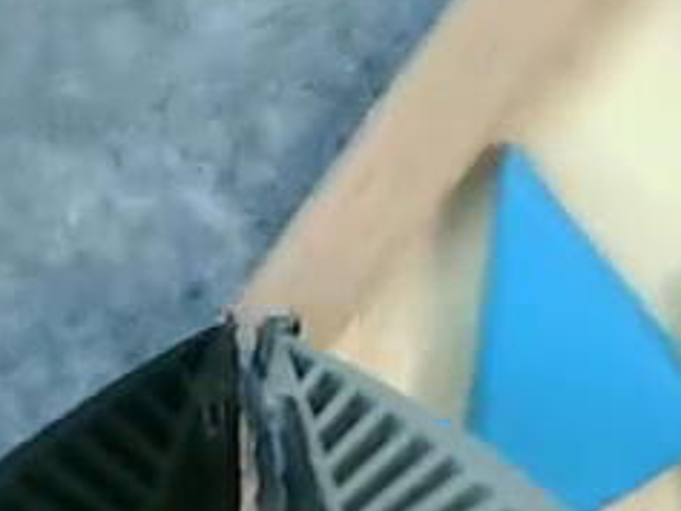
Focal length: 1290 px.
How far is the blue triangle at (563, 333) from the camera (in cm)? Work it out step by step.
Actual size ~ 2.0 cm
Endpoints: (470, 408), (625, 285)
Apparent size = sqrt((625 - 470)**2 + (408 - 285)**2) = 198 px
Depth = focal length * actual size / apparent size = 1290 * 2.0 / 198 = 13.0 cm
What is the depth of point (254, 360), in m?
0.126
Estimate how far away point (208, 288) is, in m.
0.137
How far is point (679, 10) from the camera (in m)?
0.121
